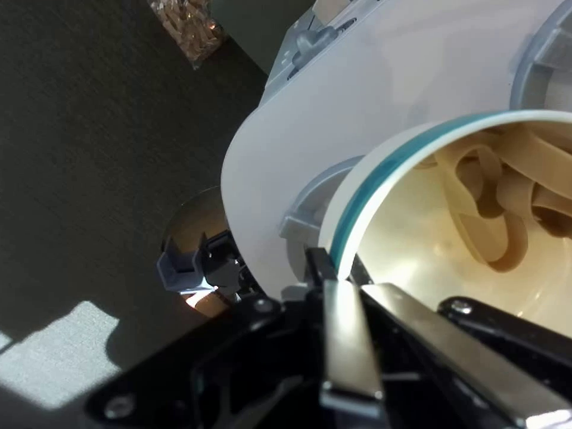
Q1. The spot at pixel (111, 109) — depth, in feet?
A1. 4

Q2. Depth estimate for the spot at pixel (133, 83), please. [feet]
A2. 4

Q3. Please verify whether the lens is less than 3 feet from the spot at pixel (151, 344). True or false?
A3. False

Q4. Along the viewing direction, how far away is the spot at pixel (97, 273), in feet?
A4. 5

Q5. Please estimate how far the spot at pixel (97, 273) lies from the spot at pixel (25, 238). [feet]
A5. 1

Q6. For this image, determine the depth of the spot at pixel (25, 238). [feet]
A6. 5

Q7. distance from camera to the spot at pixel (135, 245), in feet?
A7. 5

Q8. what's the real distance the spot at pixel (151, 344) to the spot at pixel (133, 83)
[feet]
A8. 3

